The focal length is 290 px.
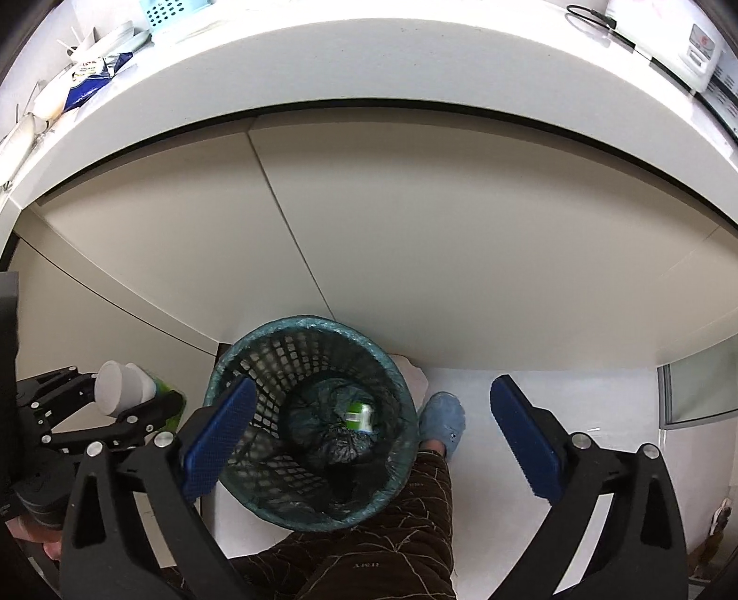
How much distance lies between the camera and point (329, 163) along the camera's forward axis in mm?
158

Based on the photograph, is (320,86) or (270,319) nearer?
(320,86)

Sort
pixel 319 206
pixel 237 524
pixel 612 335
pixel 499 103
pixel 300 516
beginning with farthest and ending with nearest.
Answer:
1. pixel 237 524
2. pixel 612 335
3. pixel 300 516
4. pixel 319 206
5. pixel 499 103

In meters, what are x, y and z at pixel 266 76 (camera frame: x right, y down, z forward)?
(-0.042, -0.091, 0.087)

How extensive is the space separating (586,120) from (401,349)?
1.685ft

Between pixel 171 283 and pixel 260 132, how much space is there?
13.83 inches

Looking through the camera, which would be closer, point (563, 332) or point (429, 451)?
point (563, 332)

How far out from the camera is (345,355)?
427mm

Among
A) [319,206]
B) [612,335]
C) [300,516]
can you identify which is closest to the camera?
[319,206]

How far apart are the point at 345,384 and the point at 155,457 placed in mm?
524

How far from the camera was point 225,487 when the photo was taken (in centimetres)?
27.8

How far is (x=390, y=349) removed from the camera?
573mm

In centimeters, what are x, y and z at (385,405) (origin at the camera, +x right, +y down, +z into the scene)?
(2.5, 16.2, 42.3)

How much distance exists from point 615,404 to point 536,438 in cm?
108.4

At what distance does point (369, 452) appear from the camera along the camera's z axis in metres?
0.500

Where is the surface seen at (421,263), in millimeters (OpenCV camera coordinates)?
(46, -32, 255)

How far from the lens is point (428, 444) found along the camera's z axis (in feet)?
2.281

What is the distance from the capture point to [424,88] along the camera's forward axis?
8.9cm

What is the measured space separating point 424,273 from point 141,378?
0.250 meters

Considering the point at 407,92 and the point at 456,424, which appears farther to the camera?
the point at 456,424

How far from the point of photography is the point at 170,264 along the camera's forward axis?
0.312 metres

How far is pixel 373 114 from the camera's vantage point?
0.127 m

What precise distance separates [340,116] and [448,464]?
848 millimetres
